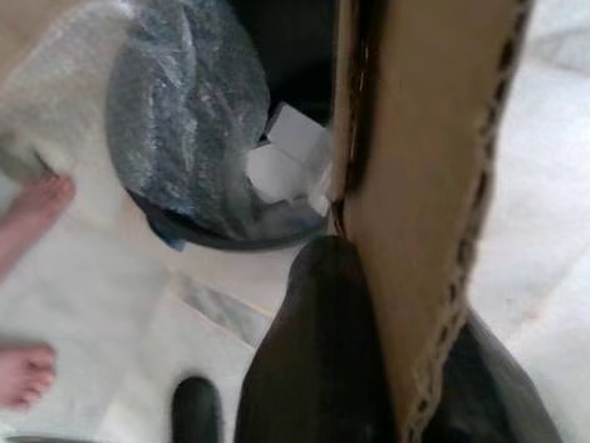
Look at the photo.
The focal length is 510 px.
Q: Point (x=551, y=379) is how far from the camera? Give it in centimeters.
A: 59.2
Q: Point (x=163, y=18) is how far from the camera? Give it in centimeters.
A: 45.3
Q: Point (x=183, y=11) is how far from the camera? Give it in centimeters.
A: 45.6
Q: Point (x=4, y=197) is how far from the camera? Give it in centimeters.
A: 81.2
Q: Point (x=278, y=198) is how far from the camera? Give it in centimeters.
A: 66.7
